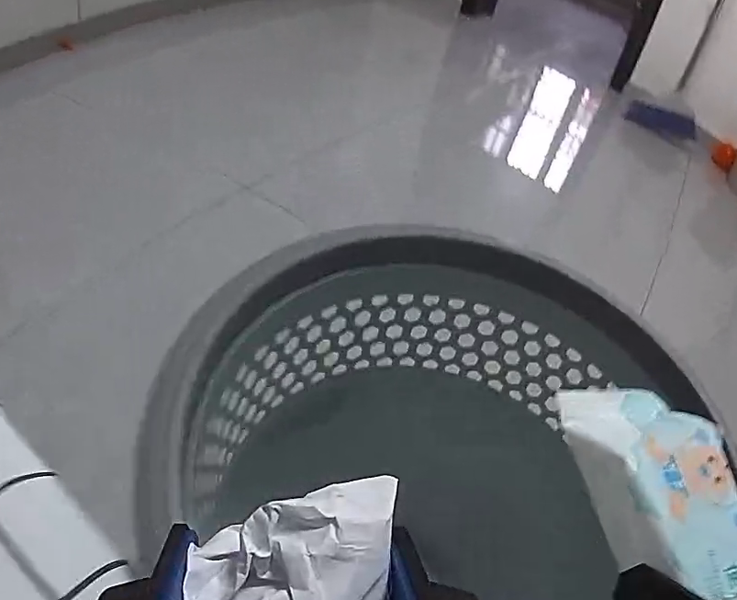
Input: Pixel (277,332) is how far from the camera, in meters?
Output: 0.243 m.
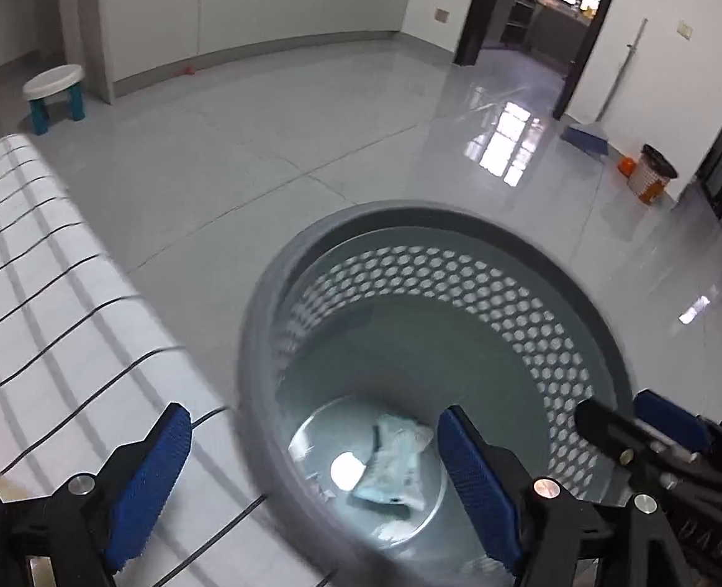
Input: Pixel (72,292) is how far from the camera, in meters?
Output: 0.184 m.
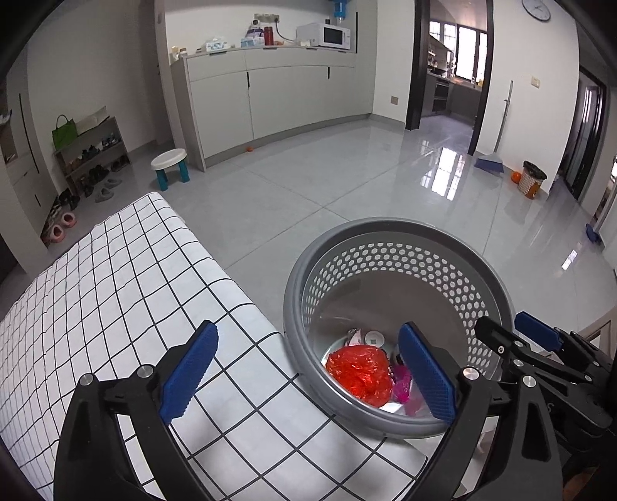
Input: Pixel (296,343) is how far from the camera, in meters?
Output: 0.182 m.
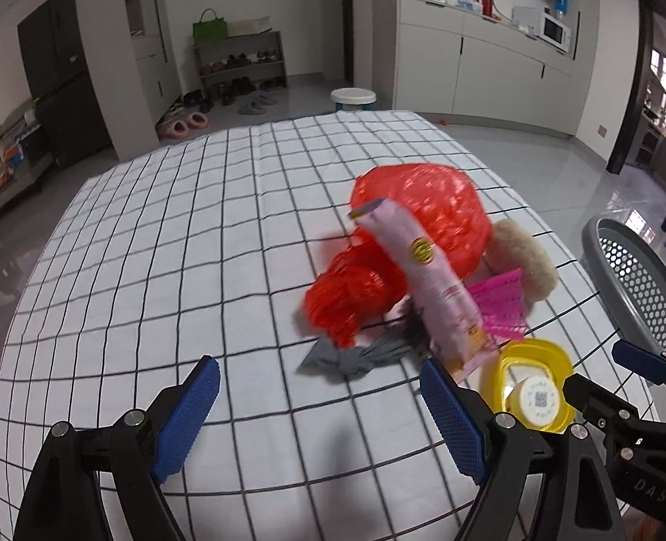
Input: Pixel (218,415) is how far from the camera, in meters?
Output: 0.157 m.
